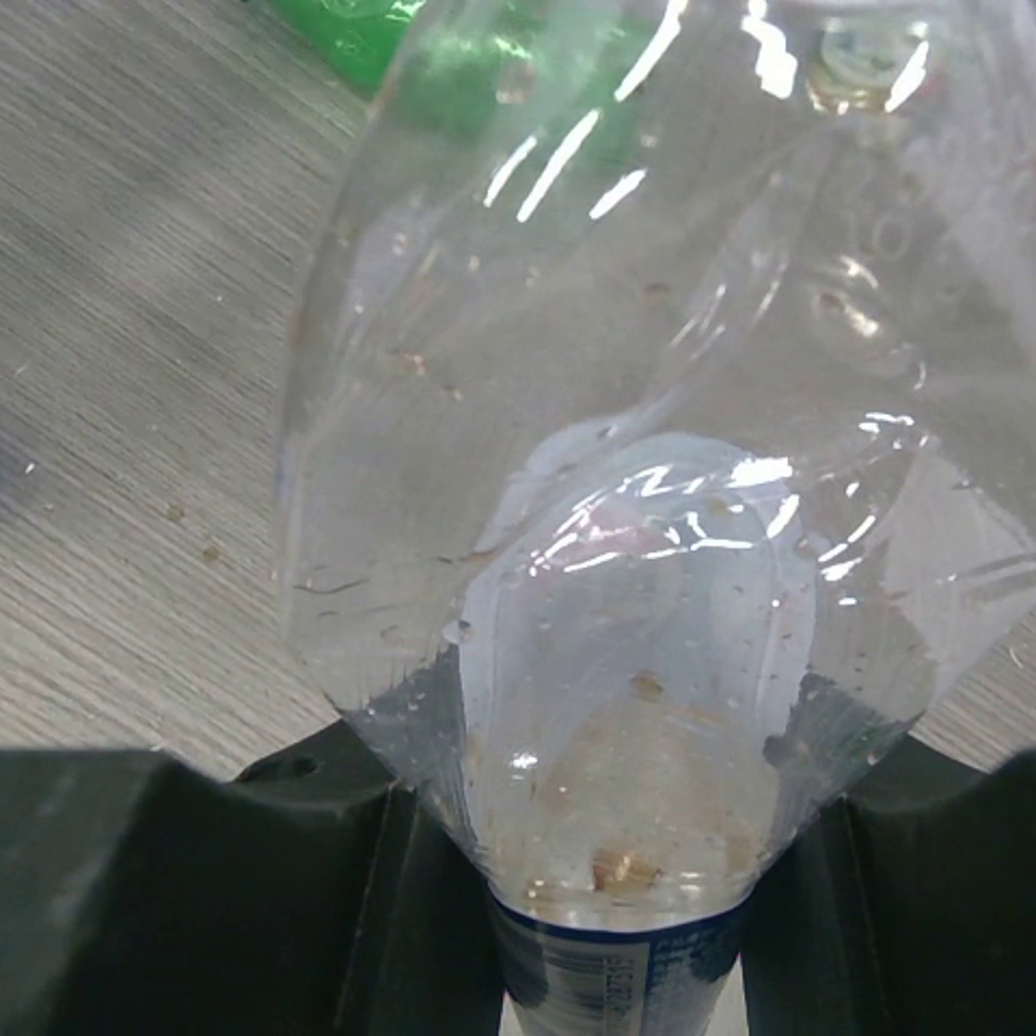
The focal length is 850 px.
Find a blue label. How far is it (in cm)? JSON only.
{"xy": [575, 980], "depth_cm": 7.5}
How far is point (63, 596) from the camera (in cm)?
25.0
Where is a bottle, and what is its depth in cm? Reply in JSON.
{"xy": [693, 437], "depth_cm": 29.6}
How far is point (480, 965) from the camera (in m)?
0.099
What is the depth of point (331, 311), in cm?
28.1
